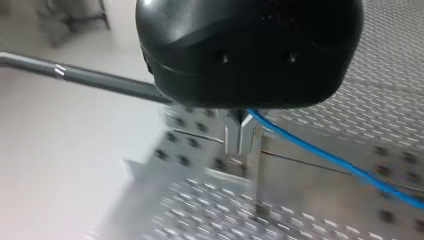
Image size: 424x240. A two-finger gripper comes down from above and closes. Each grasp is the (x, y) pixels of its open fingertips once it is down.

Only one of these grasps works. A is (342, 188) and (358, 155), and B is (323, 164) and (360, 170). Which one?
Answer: A

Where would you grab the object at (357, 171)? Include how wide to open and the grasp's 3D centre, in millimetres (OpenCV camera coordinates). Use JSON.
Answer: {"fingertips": [[339, 177], [344, 157]], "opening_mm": 32, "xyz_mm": [142, 45, 341]}

